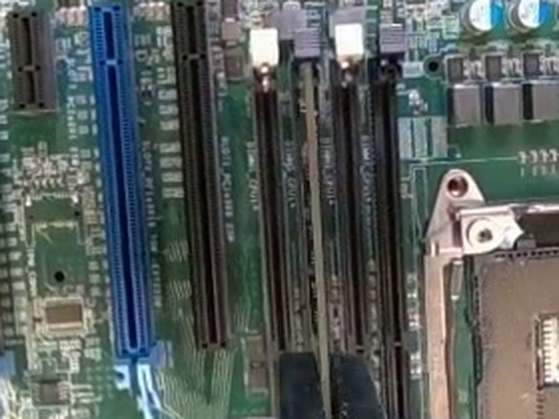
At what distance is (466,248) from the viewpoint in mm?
209

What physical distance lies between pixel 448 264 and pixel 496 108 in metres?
0.04

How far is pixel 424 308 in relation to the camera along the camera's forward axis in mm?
216

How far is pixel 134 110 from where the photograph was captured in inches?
8.00

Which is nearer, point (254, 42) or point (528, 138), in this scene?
point (254, 42)

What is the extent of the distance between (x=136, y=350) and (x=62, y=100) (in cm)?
6.8

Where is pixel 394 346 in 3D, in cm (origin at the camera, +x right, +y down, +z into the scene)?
(3.1, 3.7, 21.5)

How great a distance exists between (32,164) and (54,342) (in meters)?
0.05

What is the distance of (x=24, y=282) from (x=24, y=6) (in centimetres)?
7.3

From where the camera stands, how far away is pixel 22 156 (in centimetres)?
20.6

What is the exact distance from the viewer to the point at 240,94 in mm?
206

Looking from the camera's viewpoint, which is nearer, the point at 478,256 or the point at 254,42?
the point at 254,42

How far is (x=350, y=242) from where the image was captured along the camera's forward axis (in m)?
0.21

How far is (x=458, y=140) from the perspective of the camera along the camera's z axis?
0.21 meters

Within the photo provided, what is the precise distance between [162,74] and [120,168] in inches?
1.07

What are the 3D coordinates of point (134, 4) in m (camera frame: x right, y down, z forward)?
(-0.038, -0.054, 0.202)

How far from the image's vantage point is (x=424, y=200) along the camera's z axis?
8.39 inches

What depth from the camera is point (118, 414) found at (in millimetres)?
217

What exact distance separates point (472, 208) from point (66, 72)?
113mm

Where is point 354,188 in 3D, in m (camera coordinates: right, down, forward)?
(0.020, -0.006, 0.208)
